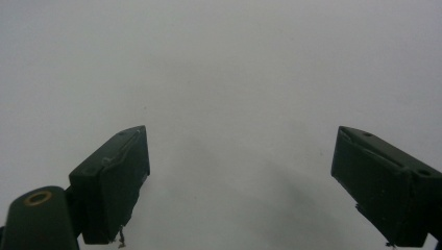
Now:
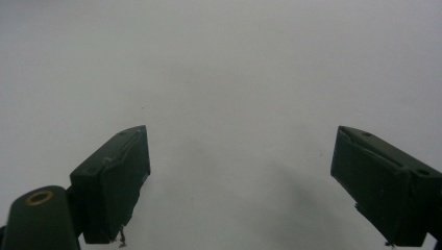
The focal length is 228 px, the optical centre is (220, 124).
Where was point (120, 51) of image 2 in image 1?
[120, 50]
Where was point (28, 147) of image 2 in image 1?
[30, 147]
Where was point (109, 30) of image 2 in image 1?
[109, 28]
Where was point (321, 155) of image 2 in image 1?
[321, 155]
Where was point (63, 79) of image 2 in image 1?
[63, 78]
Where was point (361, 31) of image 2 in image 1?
[362, 30]
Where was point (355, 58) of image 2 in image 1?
[356, 58]
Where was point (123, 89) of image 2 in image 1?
[124, 88]
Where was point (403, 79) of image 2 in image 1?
[403, 79]
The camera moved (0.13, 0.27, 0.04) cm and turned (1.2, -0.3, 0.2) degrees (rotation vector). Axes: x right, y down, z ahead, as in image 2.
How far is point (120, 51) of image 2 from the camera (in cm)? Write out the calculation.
Same point in image 1: (120, 50)
Lens distortion: small
With the camera's turn undone = (120, 50) rotated by (-1.2, 0.3, -0.2) degrees = (122, 56)
Parallax in y = 56 - 51 = 5 px, too small to triangulate
Estimated depth ≈ 15.7 cm
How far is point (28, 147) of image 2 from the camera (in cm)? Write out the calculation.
Same point in image 1: (30, 147)
Lens distortion: small
With the camera's turn undone = (30, 147) rotated by (-1.2, 0.3, -0.2) degrees = (32, 152)
Parallax in y = 152 - 147 = 5 px, too small to triangulate
Estimated depth ≈ 11.9 cm
